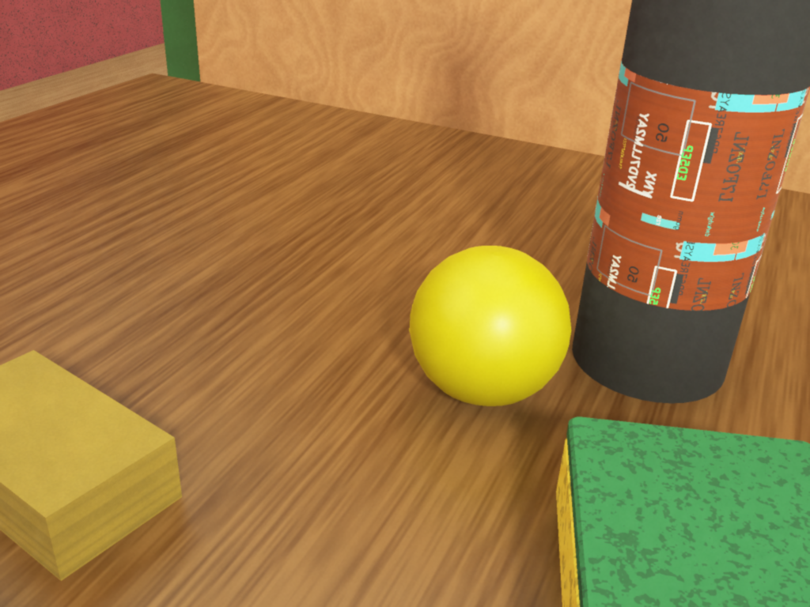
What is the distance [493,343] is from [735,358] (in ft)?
0.414

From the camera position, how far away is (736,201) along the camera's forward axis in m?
0.262

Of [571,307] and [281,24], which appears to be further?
[281,24]

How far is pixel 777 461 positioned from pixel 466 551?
9.2 centimetres

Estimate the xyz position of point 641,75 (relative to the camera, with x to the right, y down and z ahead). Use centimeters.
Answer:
(7.5, -7.2, 25.9)

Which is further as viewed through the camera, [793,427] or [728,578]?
[793,427]

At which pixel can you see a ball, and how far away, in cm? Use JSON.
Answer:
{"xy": [490, 326], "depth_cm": 26.2}

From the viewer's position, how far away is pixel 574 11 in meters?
0.577

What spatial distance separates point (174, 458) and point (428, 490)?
7.8 cm

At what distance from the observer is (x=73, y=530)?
0.218m

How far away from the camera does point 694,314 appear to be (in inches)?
11.13

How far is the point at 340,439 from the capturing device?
0.276m

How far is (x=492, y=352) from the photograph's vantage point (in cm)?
26.3

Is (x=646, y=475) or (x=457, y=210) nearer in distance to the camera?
(x=646, y=475)

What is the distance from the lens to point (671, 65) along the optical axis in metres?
0.249

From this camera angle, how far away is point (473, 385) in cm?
27.0

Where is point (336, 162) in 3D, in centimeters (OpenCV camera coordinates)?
(-4.2, -8.7, 50.5)

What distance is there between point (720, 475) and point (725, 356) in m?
0.088
